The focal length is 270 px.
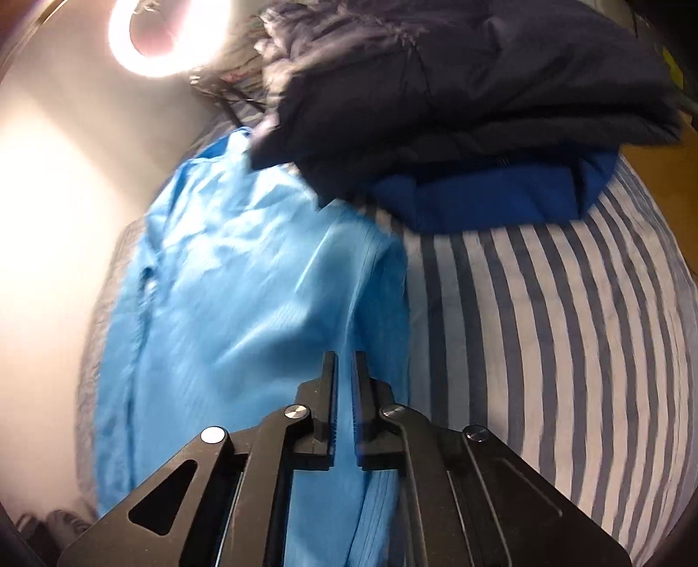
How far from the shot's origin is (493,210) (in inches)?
5.56

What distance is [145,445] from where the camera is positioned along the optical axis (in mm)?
194

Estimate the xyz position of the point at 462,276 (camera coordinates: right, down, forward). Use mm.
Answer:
(78, -8, 163)

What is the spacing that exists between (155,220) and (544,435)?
0.557 metres

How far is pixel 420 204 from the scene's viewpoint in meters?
0.163

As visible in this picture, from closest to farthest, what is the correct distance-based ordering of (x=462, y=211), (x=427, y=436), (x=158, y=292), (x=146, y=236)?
(x=427, y=436) → (x=462, y=211) → (x=158, y=292) → (x=146, y=236)

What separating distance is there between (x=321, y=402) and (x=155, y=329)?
0.291 metres

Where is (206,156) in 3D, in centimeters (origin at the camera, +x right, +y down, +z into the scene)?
(-26.1, -25.2, 41.5)

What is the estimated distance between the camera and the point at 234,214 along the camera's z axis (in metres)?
0.284

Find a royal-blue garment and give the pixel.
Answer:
[479, 196]

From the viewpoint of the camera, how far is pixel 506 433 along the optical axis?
0.369 ft

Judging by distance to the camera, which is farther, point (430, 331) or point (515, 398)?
point (430, 331)

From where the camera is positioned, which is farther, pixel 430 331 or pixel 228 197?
pixel 228 197

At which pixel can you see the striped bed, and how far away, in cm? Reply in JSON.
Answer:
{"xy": [545, 327], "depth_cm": 12.5}

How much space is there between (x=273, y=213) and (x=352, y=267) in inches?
5.10

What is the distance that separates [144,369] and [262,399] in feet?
0.660

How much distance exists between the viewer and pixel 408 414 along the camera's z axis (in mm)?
76

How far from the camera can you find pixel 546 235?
14.2 cm

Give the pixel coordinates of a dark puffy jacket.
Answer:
[458,87]

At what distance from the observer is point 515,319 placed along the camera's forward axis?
136 mm
